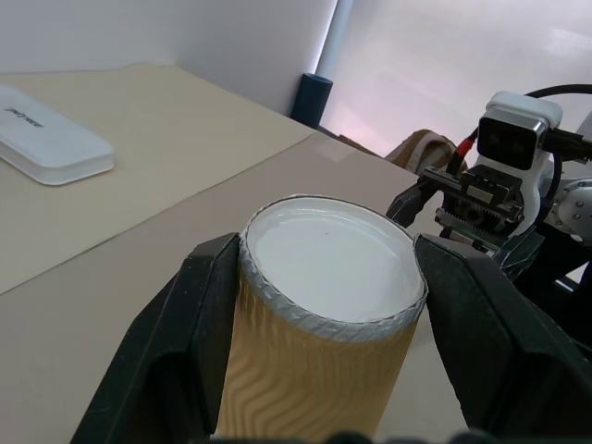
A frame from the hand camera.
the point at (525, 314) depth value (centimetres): 6
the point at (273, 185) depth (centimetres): 51
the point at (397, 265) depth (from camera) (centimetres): 11
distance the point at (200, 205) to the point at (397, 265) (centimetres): 34
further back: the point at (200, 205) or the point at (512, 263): point at (200, 205)
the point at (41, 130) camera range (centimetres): 39
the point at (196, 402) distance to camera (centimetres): 6
